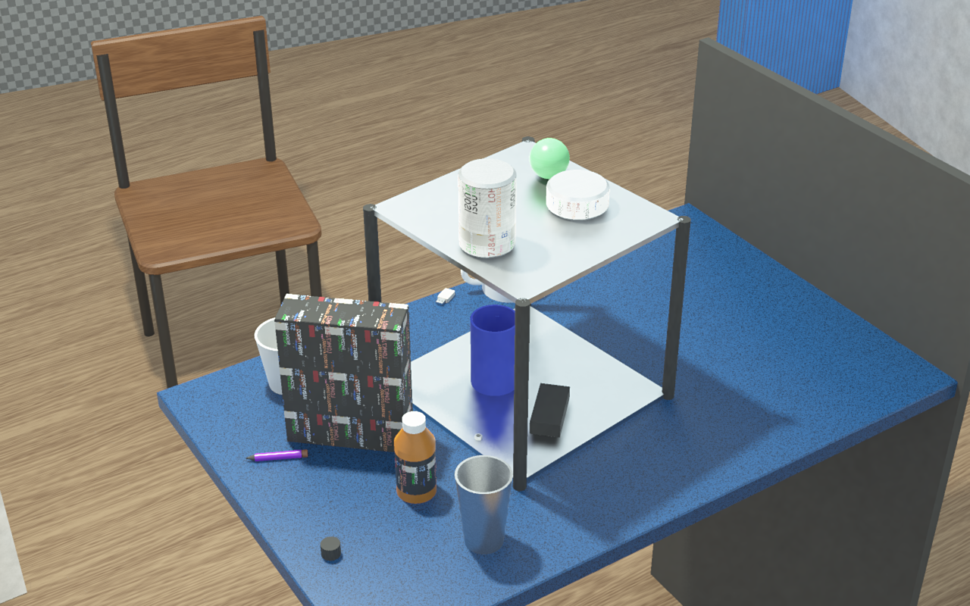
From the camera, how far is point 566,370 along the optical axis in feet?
6.89

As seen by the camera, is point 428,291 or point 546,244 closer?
point 546,244

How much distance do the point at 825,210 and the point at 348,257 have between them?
2124mm

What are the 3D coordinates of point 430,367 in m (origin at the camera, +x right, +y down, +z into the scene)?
(-0.082, 0.097, 2.107)

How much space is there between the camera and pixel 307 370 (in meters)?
1.90

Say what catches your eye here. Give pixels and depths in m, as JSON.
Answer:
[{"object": "ball", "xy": [549, 157], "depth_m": 1.945}, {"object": "bottle", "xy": [415, 460], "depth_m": 1.831}]

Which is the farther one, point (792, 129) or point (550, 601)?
point (550, 601)

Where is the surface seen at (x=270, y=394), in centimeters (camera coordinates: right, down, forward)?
(-31.5, 13.4, 206.9)

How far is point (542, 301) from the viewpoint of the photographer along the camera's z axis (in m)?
2.27

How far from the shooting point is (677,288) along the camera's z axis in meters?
1.95

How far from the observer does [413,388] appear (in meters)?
2.07

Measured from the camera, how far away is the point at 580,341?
2162 mm

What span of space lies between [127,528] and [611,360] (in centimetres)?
152.3

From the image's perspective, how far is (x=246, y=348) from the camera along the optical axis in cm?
375.5

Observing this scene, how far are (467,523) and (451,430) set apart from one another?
24.0cm

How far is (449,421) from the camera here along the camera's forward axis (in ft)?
6.57

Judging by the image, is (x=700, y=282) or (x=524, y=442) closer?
(x=524, y=442)

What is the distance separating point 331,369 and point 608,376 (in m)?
0.44
